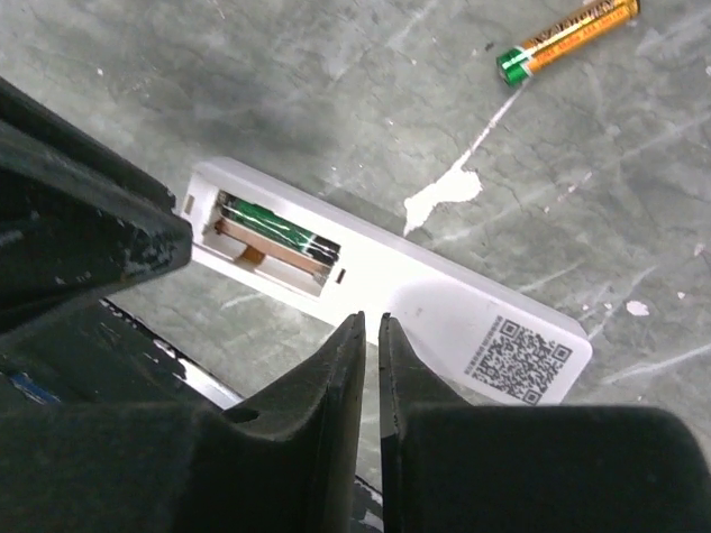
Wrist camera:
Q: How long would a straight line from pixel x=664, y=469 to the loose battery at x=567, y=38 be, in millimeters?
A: 145
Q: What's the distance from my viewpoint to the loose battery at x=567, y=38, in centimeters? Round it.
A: 14
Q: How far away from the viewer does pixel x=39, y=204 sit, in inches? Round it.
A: 4
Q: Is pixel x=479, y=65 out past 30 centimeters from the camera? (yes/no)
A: No
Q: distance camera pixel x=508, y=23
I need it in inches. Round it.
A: 6
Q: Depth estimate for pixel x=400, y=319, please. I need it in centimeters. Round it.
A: 17
